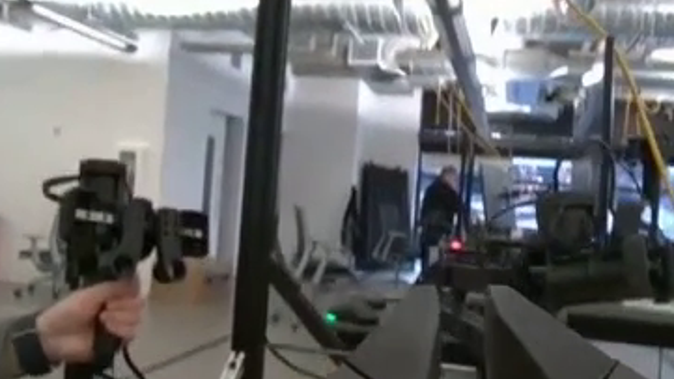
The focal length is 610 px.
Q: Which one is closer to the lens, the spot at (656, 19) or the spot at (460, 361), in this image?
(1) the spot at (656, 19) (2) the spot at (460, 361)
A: 2
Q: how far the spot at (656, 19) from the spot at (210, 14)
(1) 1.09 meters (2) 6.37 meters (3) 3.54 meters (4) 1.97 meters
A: 3
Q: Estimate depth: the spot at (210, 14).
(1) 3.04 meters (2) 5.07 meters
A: 2
